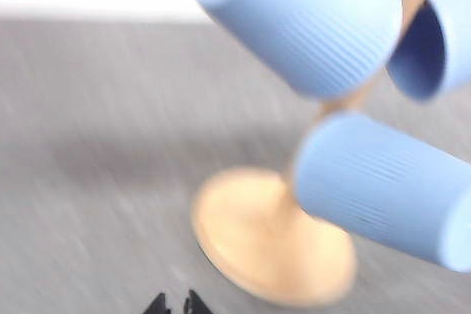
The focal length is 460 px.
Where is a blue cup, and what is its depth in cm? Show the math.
Position in the image: (392, 189)
Edge pixels: (377, 241), (419, 140)
Apparent span = √((419 - 377)² + (241 - 140)²) = 109 px
Real span ≈ 6.9 cm
Distance = focal length × real span / apparent span = 460 × 6.9 / 109 = 29.1 cm
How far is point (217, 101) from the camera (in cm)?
60.7
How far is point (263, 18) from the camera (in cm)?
24.8
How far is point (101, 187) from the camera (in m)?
0.444
